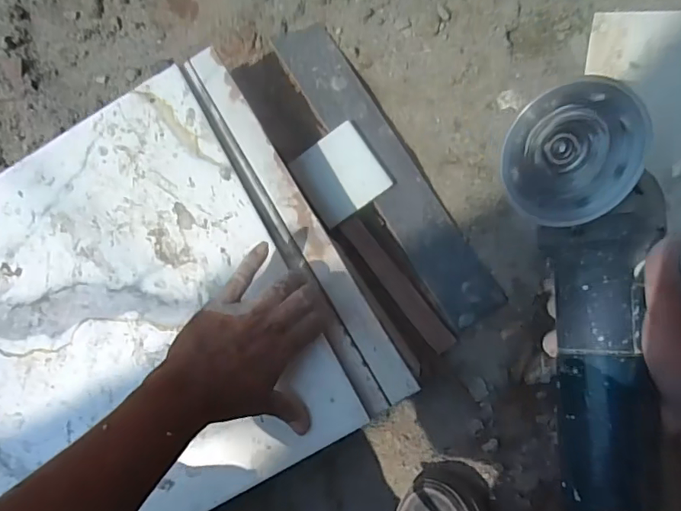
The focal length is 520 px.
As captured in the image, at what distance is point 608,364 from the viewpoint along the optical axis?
32.5 centimetres

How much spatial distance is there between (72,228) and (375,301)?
0.323 meters

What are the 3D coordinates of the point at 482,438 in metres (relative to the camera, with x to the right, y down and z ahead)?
(0.146, 0.188, 0.540)

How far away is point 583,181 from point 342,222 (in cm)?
28.8

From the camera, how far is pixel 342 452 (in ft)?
1.910

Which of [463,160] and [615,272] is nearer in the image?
[615,272]

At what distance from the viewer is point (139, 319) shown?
0.509m

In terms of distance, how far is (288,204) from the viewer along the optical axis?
1.685ft

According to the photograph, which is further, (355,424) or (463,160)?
(463,160)

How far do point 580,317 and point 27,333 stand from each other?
0.505 m

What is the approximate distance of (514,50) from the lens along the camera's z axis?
22.73 inches

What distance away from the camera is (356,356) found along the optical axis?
0.491 metres

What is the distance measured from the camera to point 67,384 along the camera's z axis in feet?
1.682

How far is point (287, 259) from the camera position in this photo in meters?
0.500

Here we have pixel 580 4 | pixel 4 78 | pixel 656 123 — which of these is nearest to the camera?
pixel 656 123

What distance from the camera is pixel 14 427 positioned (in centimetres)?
51.3

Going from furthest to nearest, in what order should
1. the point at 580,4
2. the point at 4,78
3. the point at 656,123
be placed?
the point at 4,78
the point at 580,4
the point at 656,123

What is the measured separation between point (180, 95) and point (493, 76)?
334mm

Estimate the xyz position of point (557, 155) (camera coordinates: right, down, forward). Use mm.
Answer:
(137, -63, 331)

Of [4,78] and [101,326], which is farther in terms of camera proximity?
[4,78]

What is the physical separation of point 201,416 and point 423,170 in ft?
1.133

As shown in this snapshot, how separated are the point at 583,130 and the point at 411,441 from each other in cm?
36.4

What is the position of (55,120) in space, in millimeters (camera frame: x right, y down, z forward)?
(-354, -168, 650)
